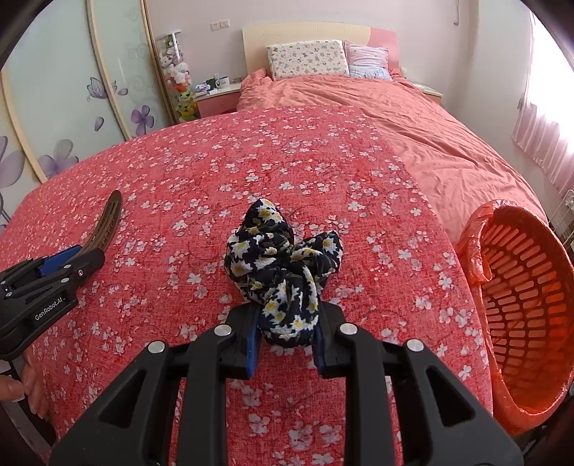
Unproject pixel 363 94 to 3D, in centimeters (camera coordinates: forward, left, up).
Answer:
(118.2, -51.0, 92.2)

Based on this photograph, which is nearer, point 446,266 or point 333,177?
point 446,266

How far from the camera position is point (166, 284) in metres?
0.135

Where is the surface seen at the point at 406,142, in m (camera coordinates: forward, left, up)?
(0.733, -0.477, 0.364)

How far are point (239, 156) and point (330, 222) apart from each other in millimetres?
135

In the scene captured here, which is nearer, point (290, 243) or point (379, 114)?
point (290, 243)

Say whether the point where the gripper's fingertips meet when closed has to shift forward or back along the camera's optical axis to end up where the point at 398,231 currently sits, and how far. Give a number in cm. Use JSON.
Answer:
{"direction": "forward", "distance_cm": 2.2}

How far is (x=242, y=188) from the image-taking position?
193 mm

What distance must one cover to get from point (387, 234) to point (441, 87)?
2896 mm

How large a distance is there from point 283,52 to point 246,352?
1.993 metres

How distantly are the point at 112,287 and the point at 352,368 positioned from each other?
0.581 feet

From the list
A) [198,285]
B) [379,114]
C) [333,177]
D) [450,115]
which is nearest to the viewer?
[198,285]

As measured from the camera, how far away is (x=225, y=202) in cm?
18.3

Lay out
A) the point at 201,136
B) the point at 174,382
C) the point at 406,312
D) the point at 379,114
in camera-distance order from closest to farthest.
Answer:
the point at 174,382 → the point at 406,312 → the point at 201,136 → the point at 379,114

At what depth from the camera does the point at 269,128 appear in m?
0.274

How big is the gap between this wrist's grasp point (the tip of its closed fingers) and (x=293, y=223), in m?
0.055

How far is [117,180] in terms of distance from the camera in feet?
0.780

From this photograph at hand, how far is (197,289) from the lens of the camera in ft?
0.435

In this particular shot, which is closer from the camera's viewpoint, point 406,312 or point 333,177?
point 406,312

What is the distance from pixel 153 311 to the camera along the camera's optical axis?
0.122 metres

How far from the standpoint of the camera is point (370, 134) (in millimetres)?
250

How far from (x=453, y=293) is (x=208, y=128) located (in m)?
0.359

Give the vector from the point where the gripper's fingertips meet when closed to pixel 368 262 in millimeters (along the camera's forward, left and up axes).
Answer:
(8, -53, 18)

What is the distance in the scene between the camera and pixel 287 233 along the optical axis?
0.112 metres

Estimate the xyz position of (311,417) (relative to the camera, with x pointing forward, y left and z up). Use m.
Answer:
(0.081, -0.013, -0.092)

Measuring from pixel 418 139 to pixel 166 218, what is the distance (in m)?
0.977

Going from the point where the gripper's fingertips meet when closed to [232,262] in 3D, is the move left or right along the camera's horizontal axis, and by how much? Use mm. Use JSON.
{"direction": "left", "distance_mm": 25}
